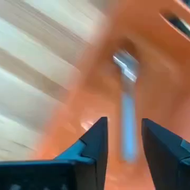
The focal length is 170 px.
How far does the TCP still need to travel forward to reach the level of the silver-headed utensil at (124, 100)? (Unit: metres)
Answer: Around 0.107 m to go.
